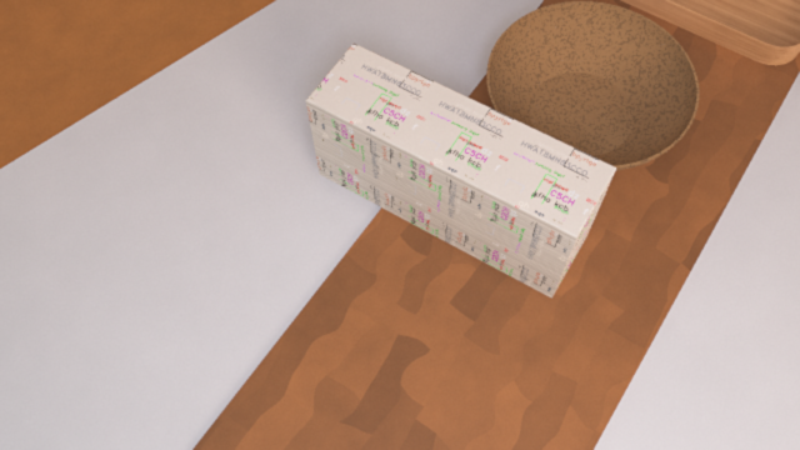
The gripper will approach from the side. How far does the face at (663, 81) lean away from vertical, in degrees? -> 43
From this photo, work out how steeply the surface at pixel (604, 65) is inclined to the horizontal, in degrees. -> 38
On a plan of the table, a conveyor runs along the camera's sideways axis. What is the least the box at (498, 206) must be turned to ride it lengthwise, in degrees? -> 32
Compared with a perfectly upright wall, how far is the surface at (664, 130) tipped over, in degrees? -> 43
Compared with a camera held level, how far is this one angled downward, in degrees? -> 62
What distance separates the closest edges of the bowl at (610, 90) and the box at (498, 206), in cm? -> 2
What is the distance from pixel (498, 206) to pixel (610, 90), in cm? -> 21
